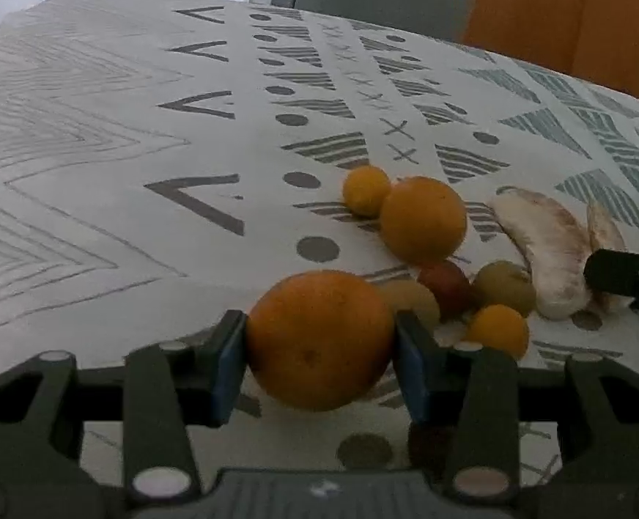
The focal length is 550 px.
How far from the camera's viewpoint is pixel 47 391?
8.2cm

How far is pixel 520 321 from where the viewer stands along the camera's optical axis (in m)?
0.20

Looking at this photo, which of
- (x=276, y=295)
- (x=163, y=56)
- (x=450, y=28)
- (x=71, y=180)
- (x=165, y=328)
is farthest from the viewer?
(x=450, y=28)

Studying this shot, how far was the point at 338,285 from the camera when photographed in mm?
131

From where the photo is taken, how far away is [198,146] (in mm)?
260

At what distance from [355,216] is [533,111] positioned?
9.53 inches

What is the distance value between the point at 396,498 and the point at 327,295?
0.07 metres

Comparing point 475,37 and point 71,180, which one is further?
point 475,37

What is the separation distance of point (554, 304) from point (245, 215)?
0.14m

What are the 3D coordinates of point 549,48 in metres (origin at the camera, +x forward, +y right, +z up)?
(0.744, 0.358, 0.319)

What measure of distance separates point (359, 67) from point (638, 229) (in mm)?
232

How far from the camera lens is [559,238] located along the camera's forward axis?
0.832 ft

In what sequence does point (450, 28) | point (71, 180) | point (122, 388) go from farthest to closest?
point (450, 28) > point (71, 180) > point (122, 388)

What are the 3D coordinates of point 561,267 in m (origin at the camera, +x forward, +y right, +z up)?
(0.240, 0.114, -0.006)

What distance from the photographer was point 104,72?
302mm

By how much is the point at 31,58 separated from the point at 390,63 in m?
0.27

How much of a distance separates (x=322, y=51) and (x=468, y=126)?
5.31 inches

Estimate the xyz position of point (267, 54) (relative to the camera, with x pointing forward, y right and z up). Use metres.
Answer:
(0.371, -0.038, 0.146)

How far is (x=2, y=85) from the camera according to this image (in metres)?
0.27

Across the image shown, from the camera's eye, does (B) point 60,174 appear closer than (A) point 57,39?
Yes

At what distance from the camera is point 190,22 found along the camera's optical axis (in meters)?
0.39

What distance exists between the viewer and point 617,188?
0.34 m

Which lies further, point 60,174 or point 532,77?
point 532,77
